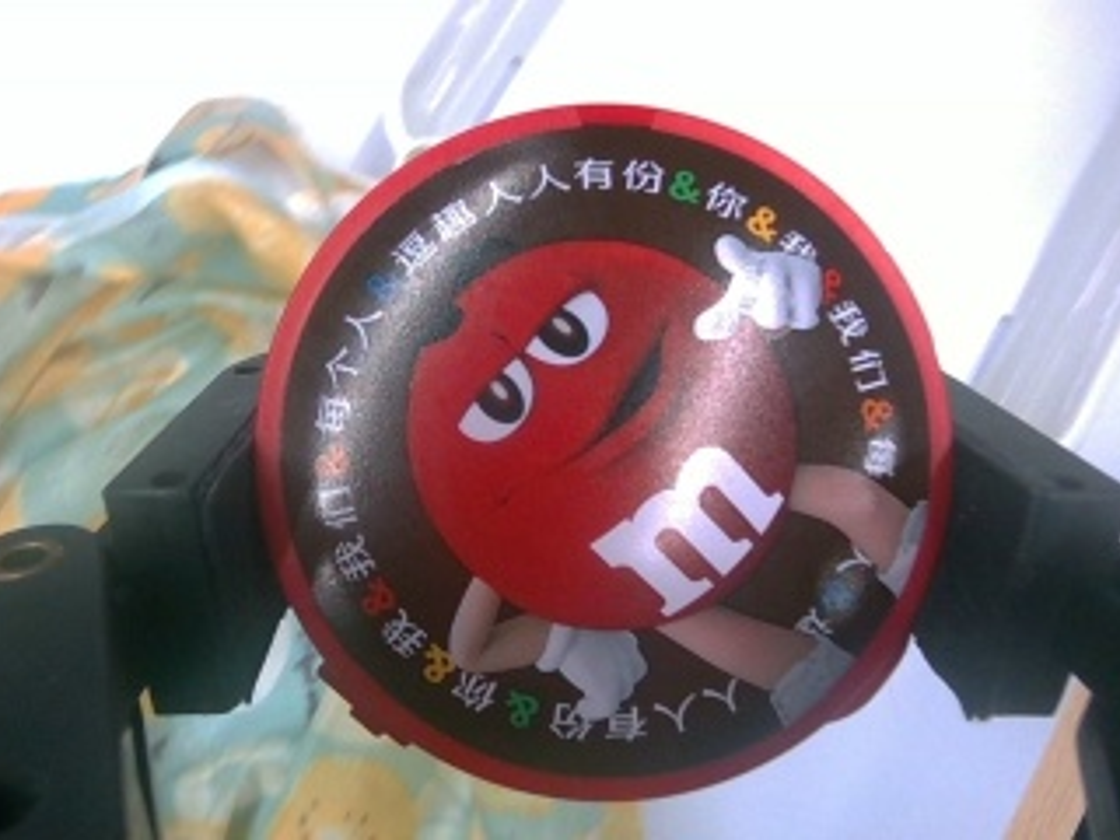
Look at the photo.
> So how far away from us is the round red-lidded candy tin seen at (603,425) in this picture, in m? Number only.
0.079
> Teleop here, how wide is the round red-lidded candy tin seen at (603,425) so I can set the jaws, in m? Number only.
0.073
